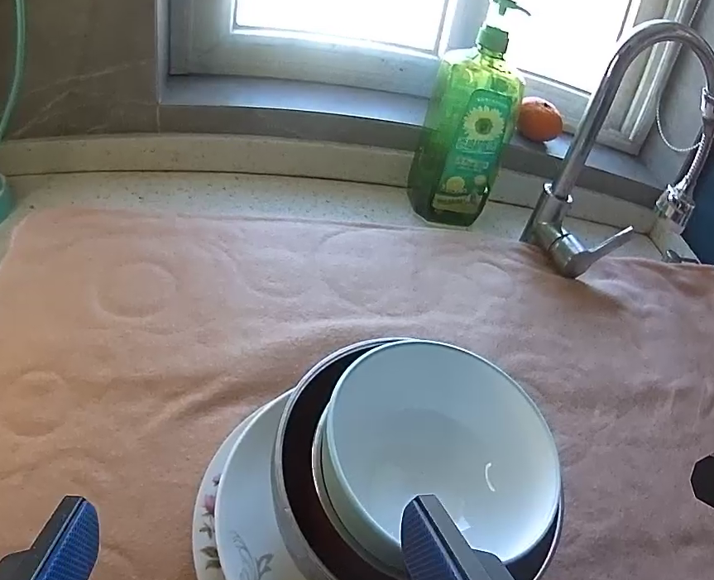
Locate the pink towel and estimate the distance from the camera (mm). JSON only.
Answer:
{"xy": [178, 348], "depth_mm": 348}

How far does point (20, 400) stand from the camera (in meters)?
0.284

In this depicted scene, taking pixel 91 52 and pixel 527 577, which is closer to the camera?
pixel 527 577

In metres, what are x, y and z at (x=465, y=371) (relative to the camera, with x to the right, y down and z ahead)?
(0.053, 0.038, 0.240)

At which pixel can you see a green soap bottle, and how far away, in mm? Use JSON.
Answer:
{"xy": [467, 133], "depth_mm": 533}

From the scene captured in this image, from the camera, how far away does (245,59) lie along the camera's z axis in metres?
0.629

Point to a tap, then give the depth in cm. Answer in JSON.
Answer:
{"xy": [574, 161], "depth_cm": 50.3}

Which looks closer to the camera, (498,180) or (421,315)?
(421,315)

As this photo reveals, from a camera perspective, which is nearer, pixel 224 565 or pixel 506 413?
pixel 224 565

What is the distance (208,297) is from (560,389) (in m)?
0.307

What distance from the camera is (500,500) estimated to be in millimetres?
207

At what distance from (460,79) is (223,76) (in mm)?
317

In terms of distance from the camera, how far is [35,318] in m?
0.335

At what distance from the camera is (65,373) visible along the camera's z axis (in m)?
0.310

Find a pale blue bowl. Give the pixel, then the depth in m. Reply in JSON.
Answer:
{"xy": [434, 448], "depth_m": 0.227}

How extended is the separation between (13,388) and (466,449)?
0.970 ft

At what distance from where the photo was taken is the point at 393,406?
0.226 m

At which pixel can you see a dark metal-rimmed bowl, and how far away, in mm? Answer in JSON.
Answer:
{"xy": [302, 481], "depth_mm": 186}

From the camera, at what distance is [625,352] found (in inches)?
18.80

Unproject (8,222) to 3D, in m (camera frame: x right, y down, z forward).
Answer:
(-0.376, -0.090, 0.464)

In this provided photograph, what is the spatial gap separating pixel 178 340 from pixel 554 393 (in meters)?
0.311

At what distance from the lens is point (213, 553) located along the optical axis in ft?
0.753
